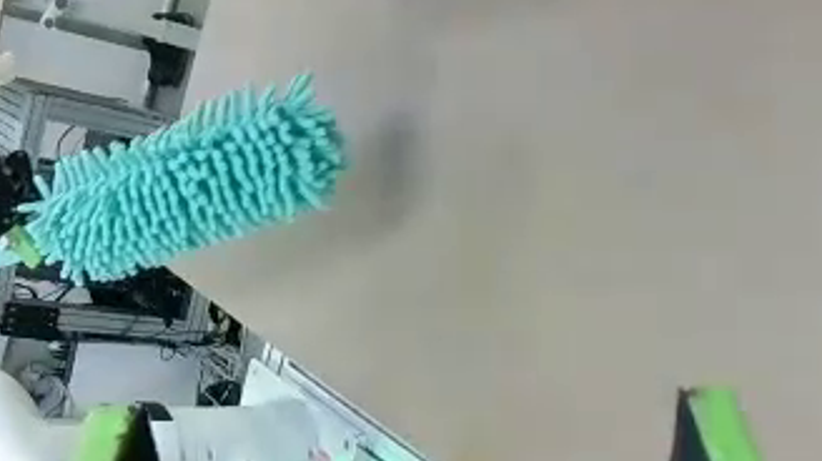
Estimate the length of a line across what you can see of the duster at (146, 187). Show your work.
Actual size ≈ 10.0 cm
Opposite edges: (130, 141), (171, 259)
Apparent size = √((171 − 130)² + (259 − 141)²) = 125 px
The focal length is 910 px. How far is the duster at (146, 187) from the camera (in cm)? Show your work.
Distance from the camera = focal length × actual size / apparent size = 910 × 10.0 / 125 = 72.8 cm
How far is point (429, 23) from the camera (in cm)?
72.0
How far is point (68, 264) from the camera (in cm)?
72.6
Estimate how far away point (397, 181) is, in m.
0.718
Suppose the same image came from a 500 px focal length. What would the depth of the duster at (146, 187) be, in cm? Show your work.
Distance from the camera = focal length × actual size / apparent size = 500 × 10.0 / 125 = 40.0 cm
